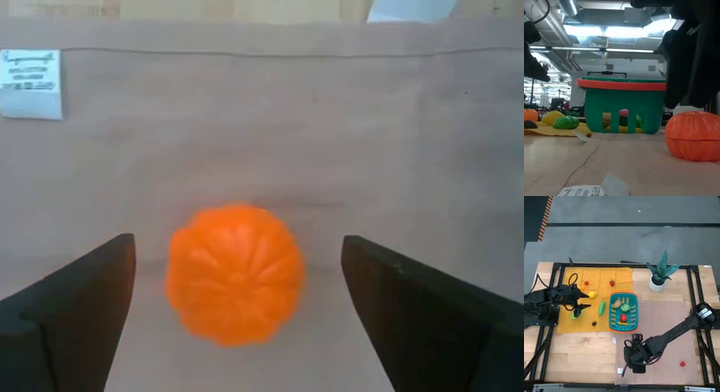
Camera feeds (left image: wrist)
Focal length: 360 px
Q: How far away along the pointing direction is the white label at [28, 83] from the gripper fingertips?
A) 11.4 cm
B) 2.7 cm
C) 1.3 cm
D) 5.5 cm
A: D)
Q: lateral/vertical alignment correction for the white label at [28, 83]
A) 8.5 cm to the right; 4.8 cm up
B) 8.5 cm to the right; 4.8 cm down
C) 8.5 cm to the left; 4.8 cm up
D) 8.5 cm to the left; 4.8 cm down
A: C)
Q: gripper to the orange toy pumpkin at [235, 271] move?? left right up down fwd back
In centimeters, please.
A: 0.3 cm to the left; 0.7 cm down; 0.3 cm forward
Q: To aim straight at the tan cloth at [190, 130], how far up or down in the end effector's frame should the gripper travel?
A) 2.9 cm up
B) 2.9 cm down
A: A)
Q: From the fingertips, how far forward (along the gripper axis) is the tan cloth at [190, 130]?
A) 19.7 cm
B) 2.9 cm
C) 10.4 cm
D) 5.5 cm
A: D)
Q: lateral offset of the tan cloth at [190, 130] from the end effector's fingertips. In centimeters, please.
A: 2.0 cm to the left
